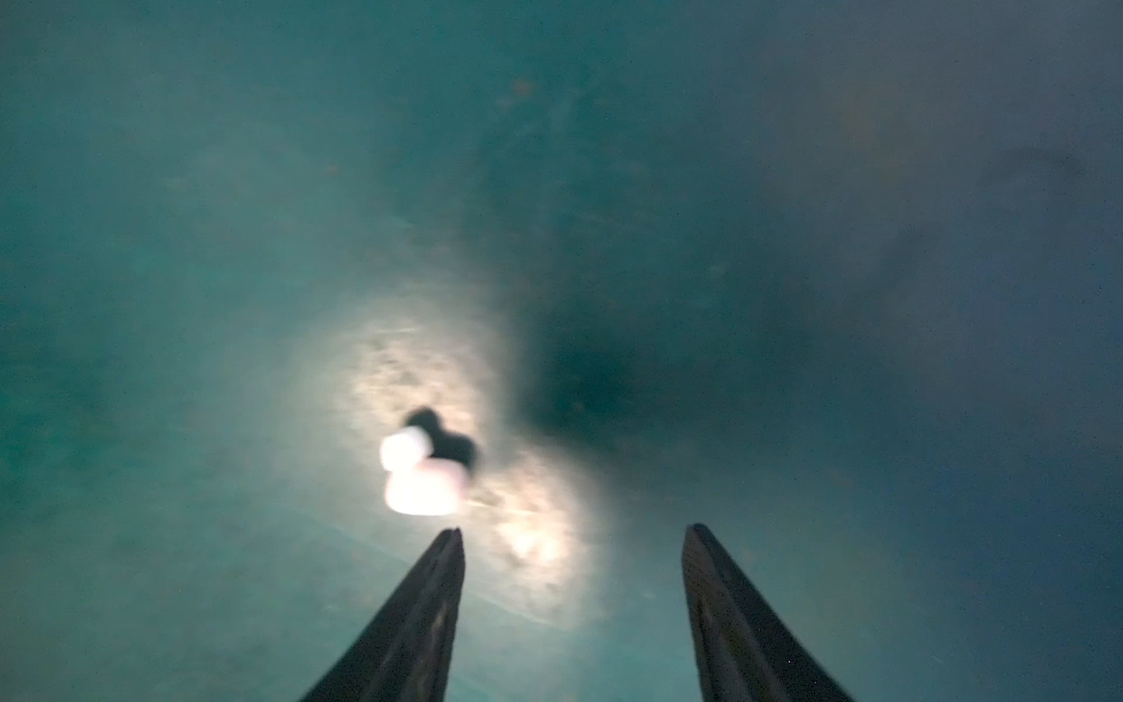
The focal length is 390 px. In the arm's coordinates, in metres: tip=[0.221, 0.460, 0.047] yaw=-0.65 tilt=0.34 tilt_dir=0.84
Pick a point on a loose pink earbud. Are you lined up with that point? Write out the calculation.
Loose pink earbud: pixel (419, 480)
Going straight down, the gripper lands at: (558, 481)
Offset right in the picture ≈ -0.041 m
Offset up in the picture ≈ 0.006 m
Picture right, in the arm's axes = (cos(yaw), sin(yaw)) = (cos(-0.65), sin(-0.65)) = (0.796, -0.605)
Picture up, in the arm's axes = (-sin(yaw), cos(yaw)) = (0.605, 0.796)
Move = offset right · picture right + offset up · picture up = -0.041 · (0.796, -0.605) + 0.006 · (0.605, 0.796) = (-0.029, 0.030) m
Target = tip + move = (0.221, 0.460) + (-0.029, 0.030) = (0.192, 0.490) m
Distance to move = √((-0.029)² + 0.030²) = 0.042 m
Lined up (within 0.02 m)? 0.042 ≥ 0.02, so no
